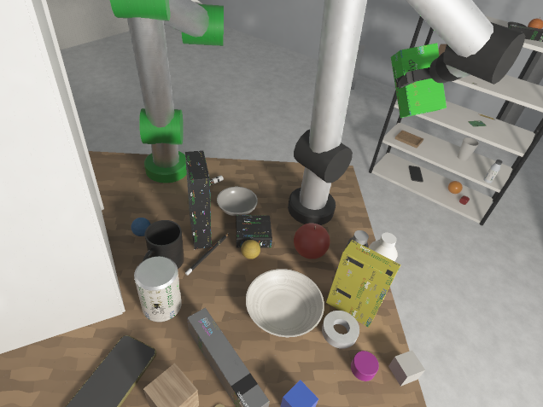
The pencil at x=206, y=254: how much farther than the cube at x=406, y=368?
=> 18.0 cm behind.
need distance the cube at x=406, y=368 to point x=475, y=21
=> They're about 59.4 cm apart.
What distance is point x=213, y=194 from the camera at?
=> Point x=213, y=194 sits about 100.4 cm away.
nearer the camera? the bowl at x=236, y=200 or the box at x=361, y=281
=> the box
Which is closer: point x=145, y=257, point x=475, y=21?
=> Pretty sure it's point x=475, y=21.
